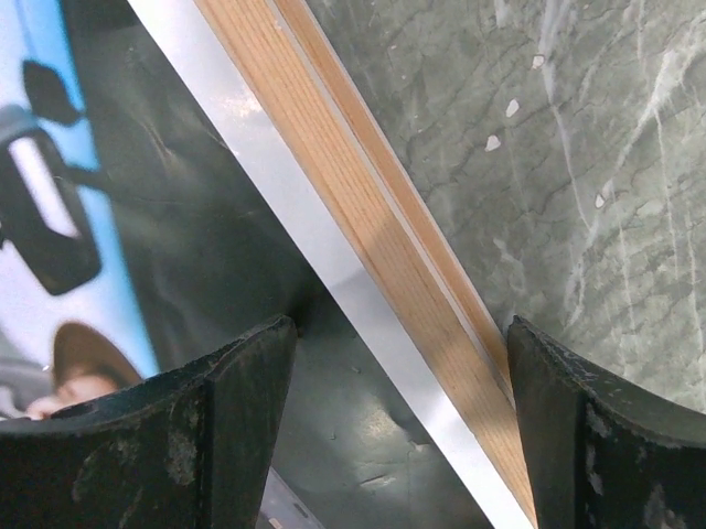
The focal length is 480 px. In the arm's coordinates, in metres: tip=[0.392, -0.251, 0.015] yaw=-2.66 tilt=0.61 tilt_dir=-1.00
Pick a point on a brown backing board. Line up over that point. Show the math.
Brown backing board: at (268, 30)
Spot straight below the gripper: (398, 323)
Gap right in the image ≈ -0.031 m
Gap up in the image ≈ 0.083 m
Image right, in the arm's axes = (cos(yaw), sin(yaw)) = (cos(-2.66), sin(-2.66)) = (-0.886, -0.463)
Image up, in the arm's axes = (-sin(yaw), cos(yaw)) = (0.463, -0.886)
Move = gap right · image right + gap up · image up = -0.031 · (-0.886, -0.463) + 0.083 · (0.463, -0.886) = (0.066, -0.059) m
Target = tip + move = (0.392, -0.251) + (0.066, -0.059) = (0.458, -0.310) m
Distance to move = √(0.066² + (-0.059)²) = 0.089 m
Lined up already (within 0.02 m)? 0.089 ≥ 0.02, so no
